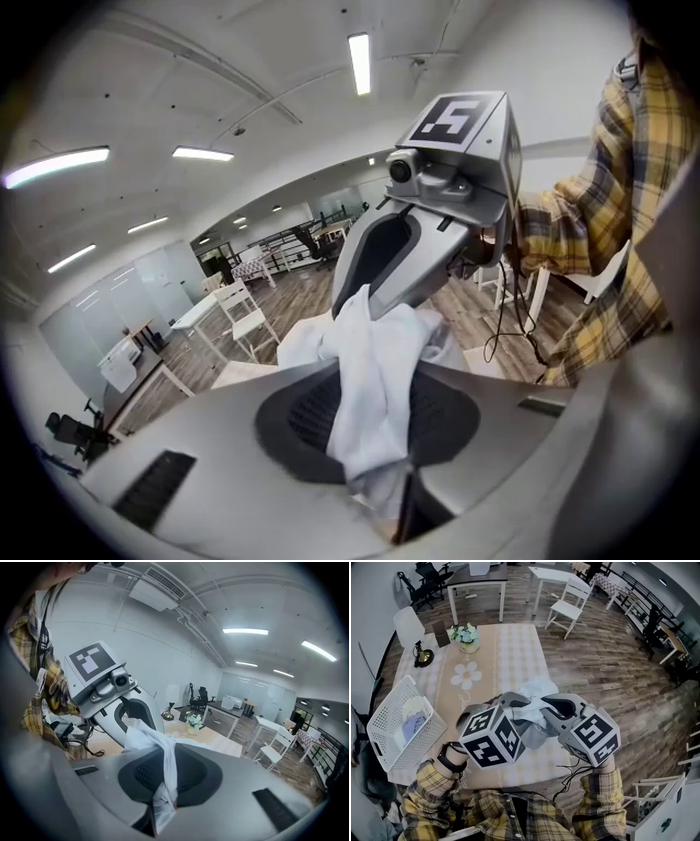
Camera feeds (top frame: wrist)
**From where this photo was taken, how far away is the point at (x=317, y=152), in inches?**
Its depth is about 124in.

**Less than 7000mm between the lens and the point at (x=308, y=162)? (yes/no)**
Yes

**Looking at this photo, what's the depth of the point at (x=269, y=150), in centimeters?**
That's 302cm.

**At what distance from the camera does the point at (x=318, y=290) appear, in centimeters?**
288cm from the camera.

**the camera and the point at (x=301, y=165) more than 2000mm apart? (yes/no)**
Yes

